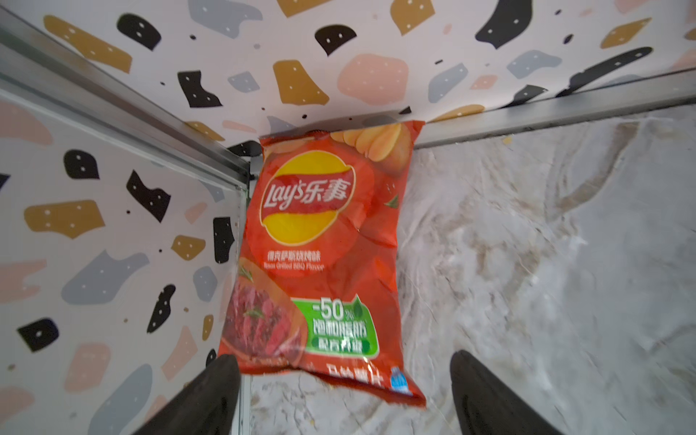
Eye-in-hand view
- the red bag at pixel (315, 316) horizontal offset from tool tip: 0.020 m to the left
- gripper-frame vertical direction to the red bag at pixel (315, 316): down
